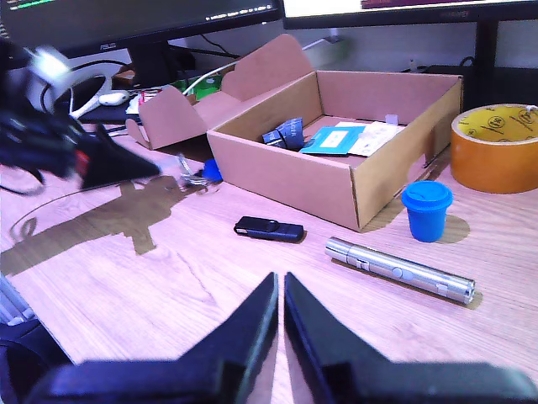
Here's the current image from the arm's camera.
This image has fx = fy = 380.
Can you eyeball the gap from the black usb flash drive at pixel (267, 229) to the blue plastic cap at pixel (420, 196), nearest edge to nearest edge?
9 centimetres
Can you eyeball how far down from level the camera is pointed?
34°
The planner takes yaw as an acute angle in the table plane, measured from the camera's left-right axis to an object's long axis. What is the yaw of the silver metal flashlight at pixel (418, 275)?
38°
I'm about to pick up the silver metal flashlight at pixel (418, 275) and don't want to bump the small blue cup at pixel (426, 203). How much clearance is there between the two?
4 centimetres
